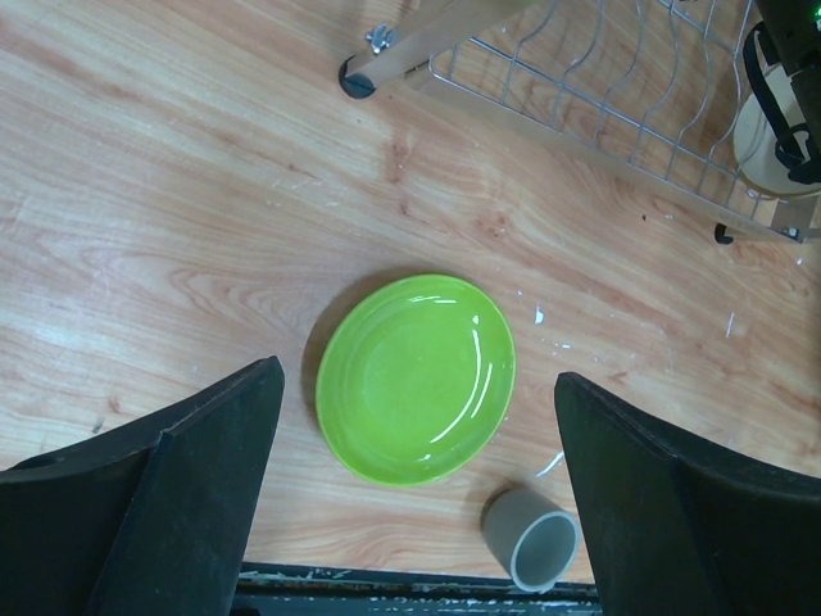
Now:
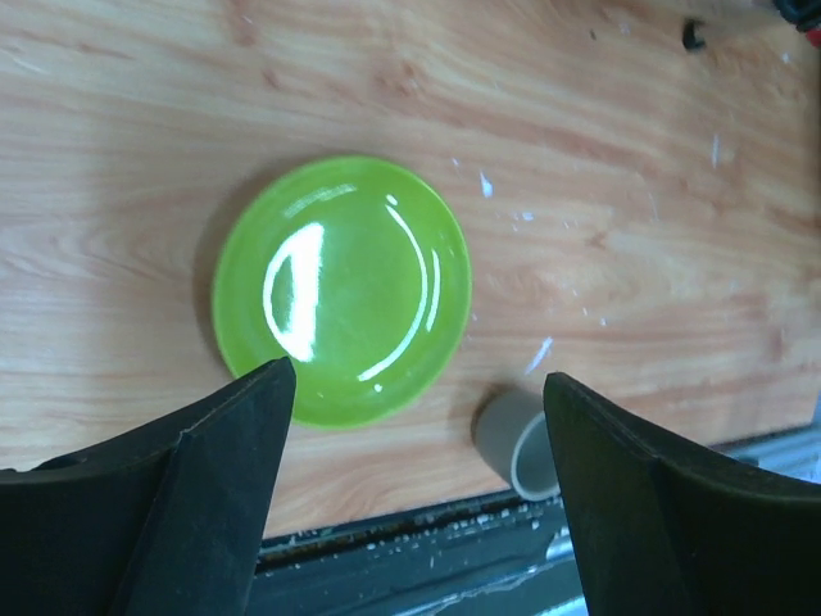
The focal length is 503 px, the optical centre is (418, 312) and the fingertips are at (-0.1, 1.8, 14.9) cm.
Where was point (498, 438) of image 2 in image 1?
[504, 527]
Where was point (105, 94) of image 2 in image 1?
[292, 198]
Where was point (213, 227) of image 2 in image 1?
[336, 305]
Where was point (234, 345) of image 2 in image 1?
[325, 399]
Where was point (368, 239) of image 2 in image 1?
[443, 338]
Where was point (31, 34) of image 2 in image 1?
[262, 154]
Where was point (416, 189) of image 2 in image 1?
[488, 308]
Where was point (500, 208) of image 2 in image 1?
[546, 335]
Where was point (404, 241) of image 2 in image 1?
[469, 346]
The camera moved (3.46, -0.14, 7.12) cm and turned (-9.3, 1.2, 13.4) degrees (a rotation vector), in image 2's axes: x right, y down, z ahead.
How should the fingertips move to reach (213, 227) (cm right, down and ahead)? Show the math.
Same point in image 1: (336, 305)
Lens distortion: small
Without the rotation = (336, 305) rotated by (9.3, -1.2, -13.4) degrees = (315, 244)
Shift in x = 315 − 213 = 102 px
Pixels from centre = 315 − 418 = -103 px
Depth = (focal length × move right − pixels from centre × move ahead) / shift = (503 × 3.46 − (-103) × 7.12) / 102 = (1740.38 − (-733.36)) / 102 = 2473.74 / 102 = 24.3 cm
Right of the camera = (x − centre x) × depth / focal length = (213 − 418) × 24.3 / 503 = -9.9 cm
Down from the camera = (y − centre y) × depth / focal length = (227 − 312) × 24.3 / 503 = -4.1 cm
Offset = (right, down, depth) − fingertips = (-9.9, -4.1, 24.3) − (-0.1, 1.8, 14.9) = (-9.8, -5.9, 9.4) cm
Between the fingers? no
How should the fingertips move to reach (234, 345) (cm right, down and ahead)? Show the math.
Same point in image 1: (325, 399)
Lens distortion: small
Without the rotation = (325, 399) rotated by (9.3, -1.2, -13.4) degrees = (329, 337)
Shift in x = 329 − 234 = 95 px
Pixels from centre = 329 − 418 = -89 px
Depth = (focal length × move right − pixels from centre × move ahead) / shift = (503 × 3.46 − (-89) × 7.12) / 95 = (1740.38 − (-633.68)) / 95 = 2374.06 / 95 = 25.0 cm
Right of the camera = (x − centre x) × depth / focal length = (234 − 418) × 25.0 / 503 = -9.1 cm
Down from the camera = (y − centre y) × depth / focal length = (345 − 312) × 25.0 / 503 = 1.6 cm
Offset = (right, down, depth) − fingertips = (-9.1, 1.6, 25.0) − (-0.1, 1.8, 14.9) = (-9.0, -0.2, 10.1) cm
Between the fingers? no
